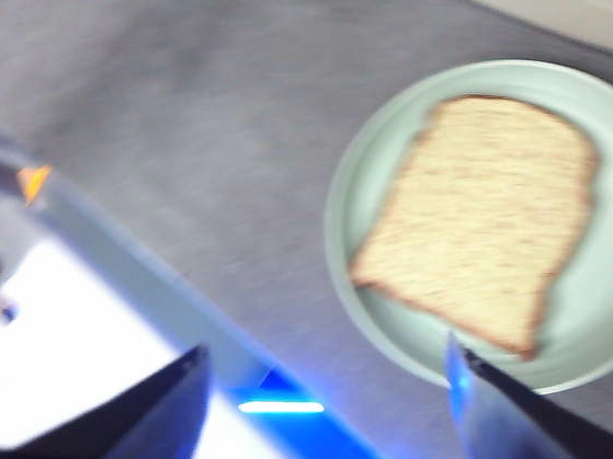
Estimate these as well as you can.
in the image, relative to the light-brown bread slice, is the mint-green plate at 612,298 left or right? -> Right
Direction in the image for moving the light-brown bread slice to the mint-green plate at 612,298? Answer up or down. -> Down
In the direction the gripper is pointing, would moving 10 inches take the fingertips beyond the mint-green plate at 612,298? -> Yes
